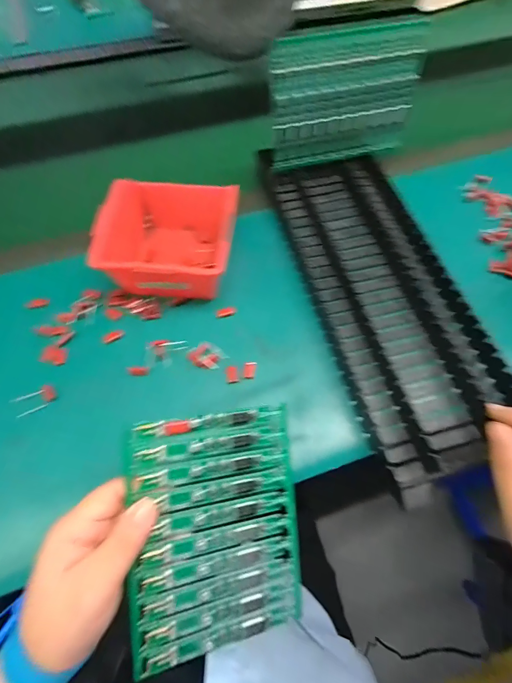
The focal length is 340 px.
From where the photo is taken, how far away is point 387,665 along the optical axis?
0.736 meters

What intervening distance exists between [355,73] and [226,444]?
39.0cm

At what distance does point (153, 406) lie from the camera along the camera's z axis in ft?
1.054

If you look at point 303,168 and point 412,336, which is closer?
point 412,336

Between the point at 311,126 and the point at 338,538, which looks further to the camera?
the point at 338,538

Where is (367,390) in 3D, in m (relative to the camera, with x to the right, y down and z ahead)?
(0.106, 0.047, 0.322)

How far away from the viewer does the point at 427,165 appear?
0.462 m

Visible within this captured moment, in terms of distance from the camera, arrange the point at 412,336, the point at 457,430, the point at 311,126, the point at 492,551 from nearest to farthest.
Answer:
1. the point at 492,551
2. the point at 457,430
3. the point at 412,336
4. the point at 311,126

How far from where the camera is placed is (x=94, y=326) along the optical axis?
340 millimetres

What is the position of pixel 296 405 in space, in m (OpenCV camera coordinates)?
(0.037, 0.059, 0.314)

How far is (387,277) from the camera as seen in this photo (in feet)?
1.215

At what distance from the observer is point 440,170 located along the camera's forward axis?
17.99 inches

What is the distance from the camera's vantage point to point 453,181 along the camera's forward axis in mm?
448

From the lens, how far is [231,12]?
17.61 inches

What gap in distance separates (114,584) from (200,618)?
0.073 m

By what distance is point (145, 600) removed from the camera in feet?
0.740

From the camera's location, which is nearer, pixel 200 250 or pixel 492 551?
pixel 492 551

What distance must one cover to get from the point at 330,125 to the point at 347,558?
0.892 meters

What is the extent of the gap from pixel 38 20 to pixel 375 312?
2.826 feet

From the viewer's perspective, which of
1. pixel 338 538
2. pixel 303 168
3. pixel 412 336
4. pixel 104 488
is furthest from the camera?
pixel 338 538

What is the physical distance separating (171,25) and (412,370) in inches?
20.01

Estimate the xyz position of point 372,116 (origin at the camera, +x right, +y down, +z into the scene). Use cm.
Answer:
(13.4, -25.8, 39.0)

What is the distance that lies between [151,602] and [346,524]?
744 mm
